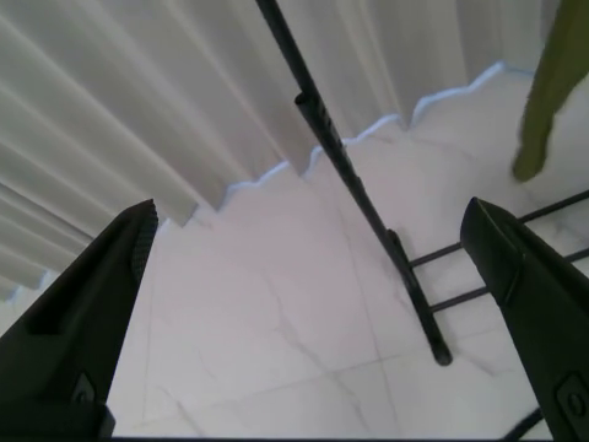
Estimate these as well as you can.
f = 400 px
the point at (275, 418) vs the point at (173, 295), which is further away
The point at (173, 295).
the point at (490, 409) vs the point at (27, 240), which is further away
The point at (27, 240).
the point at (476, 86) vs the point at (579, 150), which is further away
The point at (476, 86).
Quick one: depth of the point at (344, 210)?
Its depth is about 1.34 metres.
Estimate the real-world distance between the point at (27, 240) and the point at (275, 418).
1.25 metres or so.
